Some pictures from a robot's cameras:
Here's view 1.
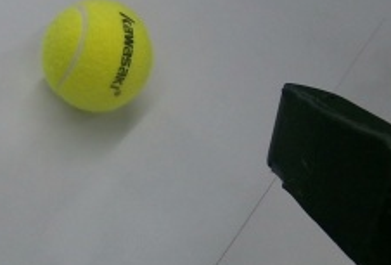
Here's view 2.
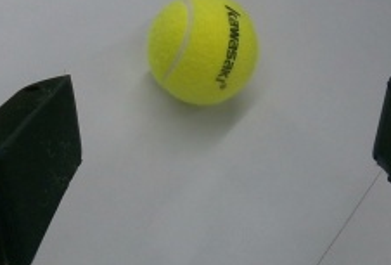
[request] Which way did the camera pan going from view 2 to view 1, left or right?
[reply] right
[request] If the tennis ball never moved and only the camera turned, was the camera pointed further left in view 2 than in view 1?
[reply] yes
